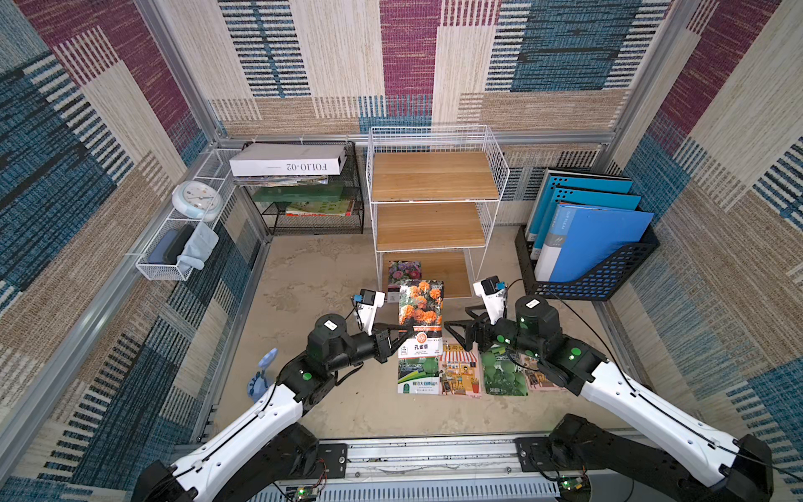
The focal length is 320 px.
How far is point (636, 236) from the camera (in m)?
0.884
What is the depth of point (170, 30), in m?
0.746
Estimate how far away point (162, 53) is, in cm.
75.2
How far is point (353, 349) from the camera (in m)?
0.629
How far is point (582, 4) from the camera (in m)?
0.722
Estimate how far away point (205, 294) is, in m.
0.901
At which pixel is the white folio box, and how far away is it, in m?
(250, 159), 0.841 m
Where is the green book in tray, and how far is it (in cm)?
(331, 193), 103.3 cm
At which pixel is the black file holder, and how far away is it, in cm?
(601, 280), 94.0 cm
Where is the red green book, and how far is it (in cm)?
(334, 208), 102.8 cm
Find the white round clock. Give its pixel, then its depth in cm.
(198, 200), 76.5 cm
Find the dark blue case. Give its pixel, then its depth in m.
(171, 244), 0.662 m
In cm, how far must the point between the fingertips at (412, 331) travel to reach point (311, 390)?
24.9
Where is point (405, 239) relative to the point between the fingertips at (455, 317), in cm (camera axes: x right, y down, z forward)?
-11.7, -19.0, 13.5
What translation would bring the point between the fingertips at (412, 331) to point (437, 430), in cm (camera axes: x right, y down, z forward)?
6.5, 26.5, 8.2
